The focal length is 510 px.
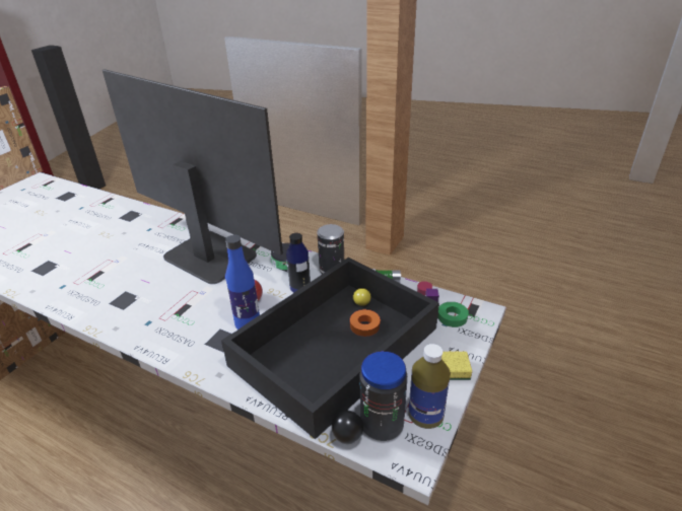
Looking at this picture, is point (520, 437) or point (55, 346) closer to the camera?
point (520, 437)

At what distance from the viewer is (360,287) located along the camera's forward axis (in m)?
1.228

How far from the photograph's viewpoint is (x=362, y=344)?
108.9 cm

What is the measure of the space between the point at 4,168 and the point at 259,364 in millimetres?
1379

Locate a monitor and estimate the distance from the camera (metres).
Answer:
(200, 166), 1.190 metres

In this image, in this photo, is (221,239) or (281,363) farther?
(221,239)

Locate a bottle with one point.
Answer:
(428, 388)

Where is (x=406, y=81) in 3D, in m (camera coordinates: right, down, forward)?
(0.273, -0.729, 2.134)

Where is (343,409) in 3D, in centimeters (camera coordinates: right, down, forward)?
(0.4, 28.5, 93.9)

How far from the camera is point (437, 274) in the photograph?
7.876ft

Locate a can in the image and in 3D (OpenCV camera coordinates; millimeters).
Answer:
(330,246), at (-26, -21, 1231)

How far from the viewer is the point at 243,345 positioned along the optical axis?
1041mm

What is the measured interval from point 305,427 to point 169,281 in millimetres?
590

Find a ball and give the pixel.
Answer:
(347, 427)

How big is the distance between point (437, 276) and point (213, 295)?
1.381m

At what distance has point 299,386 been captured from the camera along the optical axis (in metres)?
0.997

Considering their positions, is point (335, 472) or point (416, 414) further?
point (335, 472)

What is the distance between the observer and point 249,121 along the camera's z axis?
39.81 inches

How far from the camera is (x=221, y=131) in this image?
3.538 ft

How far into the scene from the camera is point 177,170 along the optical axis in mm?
1210

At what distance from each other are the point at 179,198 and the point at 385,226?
4.258 feet
